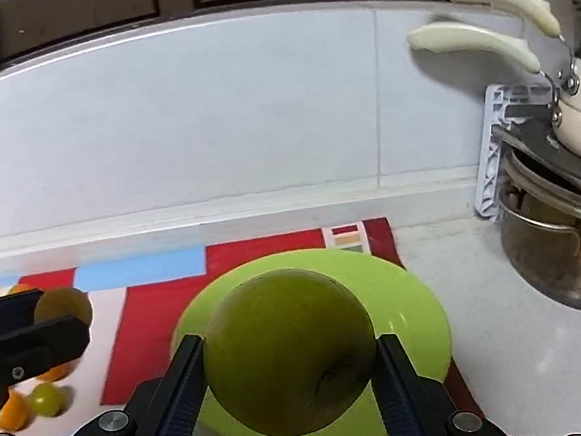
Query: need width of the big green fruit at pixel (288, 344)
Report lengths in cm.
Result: 4.5 cm
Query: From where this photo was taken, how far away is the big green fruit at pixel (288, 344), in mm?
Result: 91 mm
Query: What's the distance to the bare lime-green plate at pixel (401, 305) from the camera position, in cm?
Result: 33.3 cm
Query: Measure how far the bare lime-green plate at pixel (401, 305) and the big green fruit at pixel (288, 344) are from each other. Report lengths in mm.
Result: 262 mm
